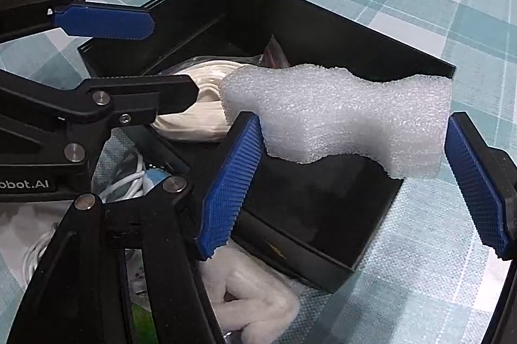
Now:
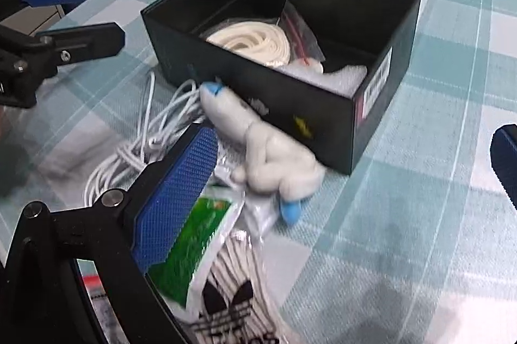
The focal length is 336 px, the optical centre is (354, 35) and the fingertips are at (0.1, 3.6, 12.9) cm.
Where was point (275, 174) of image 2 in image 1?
[236, 319]
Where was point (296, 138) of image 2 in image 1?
[268, 263]
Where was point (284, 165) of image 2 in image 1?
[249, 308]
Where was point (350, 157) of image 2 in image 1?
[334, 282]
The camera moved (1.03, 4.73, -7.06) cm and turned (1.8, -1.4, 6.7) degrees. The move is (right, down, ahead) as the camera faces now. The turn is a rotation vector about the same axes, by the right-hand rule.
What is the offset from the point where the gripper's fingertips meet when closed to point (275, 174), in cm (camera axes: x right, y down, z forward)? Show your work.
Same point in image 1: (236, 319)
Lens distortion: too large to triangulate
Depth ≈ 15.7 cm
Right of the camera ≈ -4.1 cm
Down from the camera ≈ 7.1 cm
From the fingertips = (right, down, depth) − fingertips = (-4.1, 7.1, 15.7) − (0.1, 3.6, 12.9) = (-4.2, 3.5, 2.8) cm
Between the fingers? no
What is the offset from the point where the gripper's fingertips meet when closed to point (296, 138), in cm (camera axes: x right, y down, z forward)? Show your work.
Same point in image 1: (268, 263)
Lens distortion: too large to triangulate
Depth ≈ 19.6 cm
Right of the camera ≈ -3.6 cm
Down from the camera ≈ 6.3 cm
From the fingertips = (right, down, depth) − fingertips = (-3.6, 6.3, 19.6) − (0.1, 3.6, 12.9) = (-3.7, 2.7, 6.7) cm
Between the fingers? no
